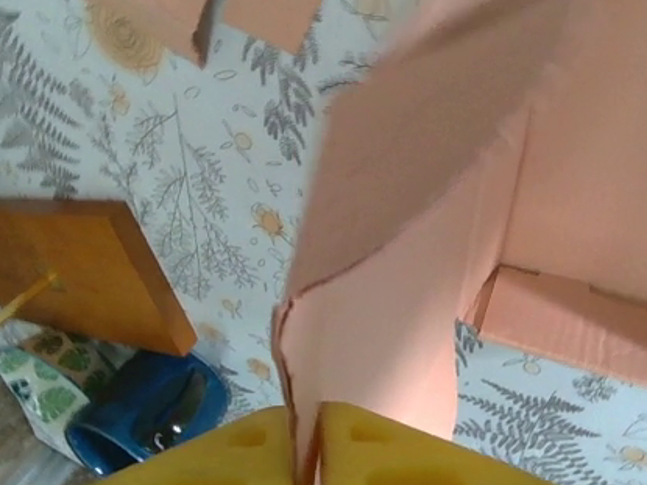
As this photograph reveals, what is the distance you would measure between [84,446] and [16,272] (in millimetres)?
142

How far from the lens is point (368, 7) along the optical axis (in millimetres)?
223

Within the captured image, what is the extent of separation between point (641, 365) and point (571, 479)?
14.2 centimetres

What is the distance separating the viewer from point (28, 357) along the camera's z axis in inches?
18.67

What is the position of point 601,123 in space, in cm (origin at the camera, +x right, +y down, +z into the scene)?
(9.5, -4.1, 20.9)

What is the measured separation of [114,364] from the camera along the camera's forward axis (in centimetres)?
49.6

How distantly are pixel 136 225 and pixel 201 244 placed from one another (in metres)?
0.05

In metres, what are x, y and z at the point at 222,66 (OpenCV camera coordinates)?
(-0.046, -0.080, 0.271)

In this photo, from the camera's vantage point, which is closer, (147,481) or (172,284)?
(147,481)

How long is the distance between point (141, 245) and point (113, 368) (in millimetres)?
159

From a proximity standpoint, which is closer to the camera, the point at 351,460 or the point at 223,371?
the point at 351,460

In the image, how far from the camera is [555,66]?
202mm

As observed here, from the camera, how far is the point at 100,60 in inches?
11.93

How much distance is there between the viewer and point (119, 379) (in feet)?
1.40

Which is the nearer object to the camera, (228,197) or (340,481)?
(340,481)

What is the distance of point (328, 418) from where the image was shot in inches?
3.41

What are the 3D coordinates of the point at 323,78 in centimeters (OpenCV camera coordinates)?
(0.0, -6.9, 25.2)

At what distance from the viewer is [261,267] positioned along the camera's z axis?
0.35 meters

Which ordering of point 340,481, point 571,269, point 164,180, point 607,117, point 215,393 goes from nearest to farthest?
point 340,481, point 607,117, point 571,269, point 164,180, point 215,393

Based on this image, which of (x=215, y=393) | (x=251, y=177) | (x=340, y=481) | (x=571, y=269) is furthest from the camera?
(x=215, y=393)

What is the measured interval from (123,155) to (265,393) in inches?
7.82

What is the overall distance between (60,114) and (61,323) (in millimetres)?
205

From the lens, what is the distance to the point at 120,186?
0.36 metres
